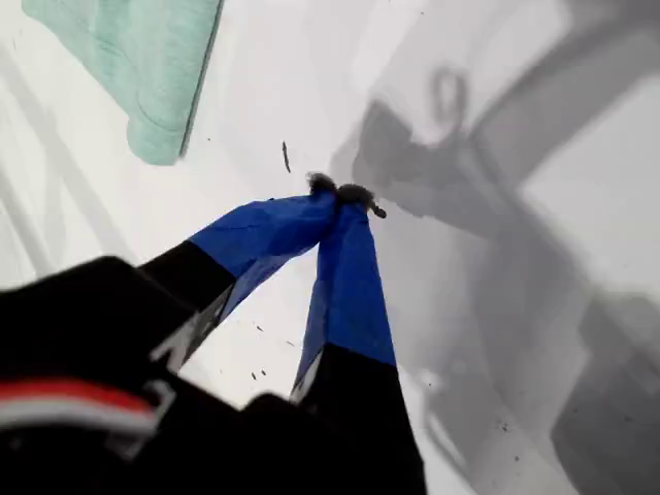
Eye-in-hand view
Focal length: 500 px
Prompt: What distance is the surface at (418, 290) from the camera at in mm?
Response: Around 191 millimetres

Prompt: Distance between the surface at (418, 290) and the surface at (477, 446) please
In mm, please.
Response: Around 62 millimetres

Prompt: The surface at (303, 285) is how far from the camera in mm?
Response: Around 234 millimetres

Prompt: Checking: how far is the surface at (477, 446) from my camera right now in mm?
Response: Around 191 millimetres

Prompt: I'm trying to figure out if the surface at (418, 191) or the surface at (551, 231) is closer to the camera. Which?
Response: The surface at (551, 231)

